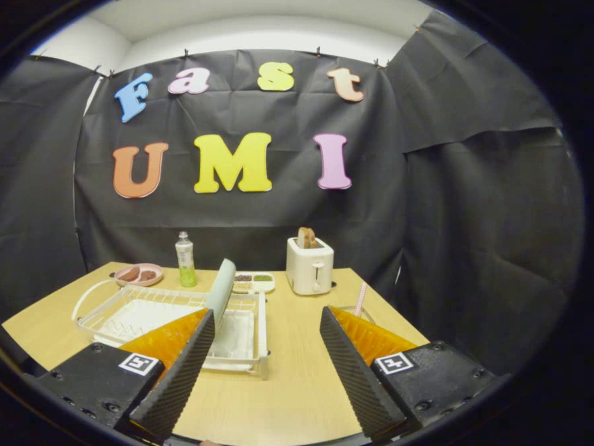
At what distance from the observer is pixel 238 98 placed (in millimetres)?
853

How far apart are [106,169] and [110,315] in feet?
2.839

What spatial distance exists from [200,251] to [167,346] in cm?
92.1

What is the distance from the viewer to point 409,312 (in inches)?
36.27

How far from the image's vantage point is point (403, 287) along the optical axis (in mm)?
1028

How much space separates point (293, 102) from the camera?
916 millimetres

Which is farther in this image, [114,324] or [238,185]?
[238,185]

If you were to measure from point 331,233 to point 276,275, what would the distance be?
0.357m

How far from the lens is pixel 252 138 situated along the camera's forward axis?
0.901m

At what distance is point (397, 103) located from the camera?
0.961m

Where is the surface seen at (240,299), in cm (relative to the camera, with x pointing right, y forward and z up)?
(-14.8, 52.7, -23.6)

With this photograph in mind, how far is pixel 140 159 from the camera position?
0.787m

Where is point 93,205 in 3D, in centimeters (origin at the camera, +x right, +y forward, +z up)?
(-104.1, 72.6, 11.4)

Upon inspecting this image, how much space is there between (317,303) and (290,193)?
0.564m

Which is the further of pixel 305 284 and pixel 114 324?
pixel 305 284

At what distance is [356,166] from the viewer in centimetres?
101.0

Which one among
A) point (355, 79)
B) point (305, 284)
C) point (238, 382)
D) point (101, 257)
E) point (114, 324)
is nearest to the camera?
point (238, 382)

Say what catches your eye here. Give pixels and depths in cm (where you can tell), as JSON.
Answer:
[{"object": "pink dish", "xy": [144, 277], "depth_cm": 64.0}, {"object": "wooden table", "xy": [278, 381], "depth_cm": 28.3}, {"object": "pale green plate", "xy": [224, 283]}, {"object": "pink spoon handle", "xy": [361, 297]}, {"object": "white dish rack", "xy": [158, 315], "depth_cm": 42.1}, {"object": "green-bottomed bottle", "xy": [185, 259], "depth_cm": 65.6}]
